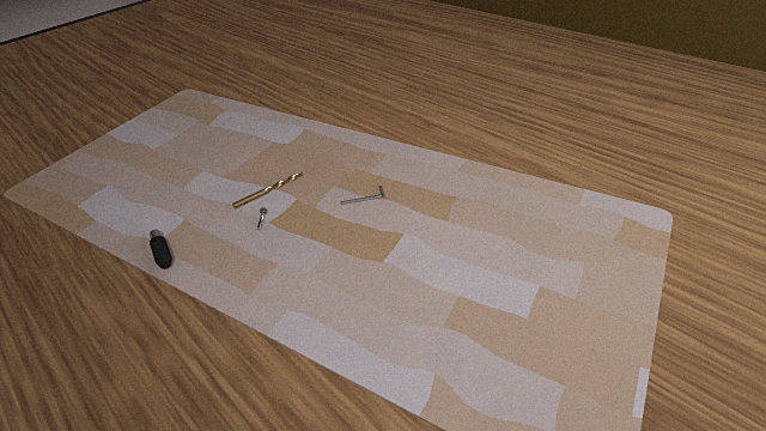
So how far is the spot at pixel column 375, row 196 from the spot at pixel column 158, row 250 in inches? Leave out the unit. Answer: 7.6
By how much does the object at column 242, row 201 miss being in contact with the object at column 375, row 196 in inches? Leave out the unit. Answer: 2.4
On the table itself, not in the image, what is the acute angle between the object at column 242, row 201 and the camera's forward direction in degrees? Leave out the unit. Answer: 56
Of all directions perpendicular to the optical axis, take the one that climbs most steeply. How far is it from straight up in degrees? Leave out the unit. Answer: 42
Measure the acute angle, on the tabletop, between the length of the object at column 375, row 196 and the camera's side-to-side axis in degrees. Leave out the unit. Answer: 11
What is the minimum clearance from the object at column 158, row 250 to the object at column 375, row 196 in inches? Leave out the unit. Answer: 6.0
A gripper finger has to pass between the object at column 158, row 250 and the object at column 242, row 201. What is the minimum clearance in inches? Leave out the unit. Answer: 2.6
